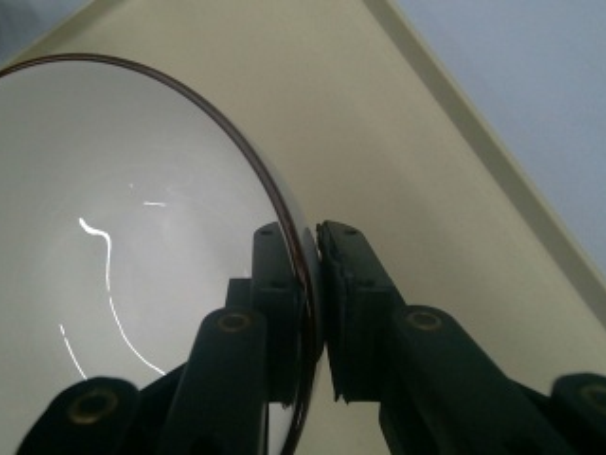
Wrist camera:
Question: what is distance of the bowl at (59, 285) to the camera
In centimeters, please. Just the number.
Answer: 14.4

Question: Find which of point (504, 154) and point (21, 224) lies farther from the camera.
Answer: point (504, 154)

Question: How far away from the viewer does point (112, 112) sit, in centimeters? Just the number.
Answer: 9.7

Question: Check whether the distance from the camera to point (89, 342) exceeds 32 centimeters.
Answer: no

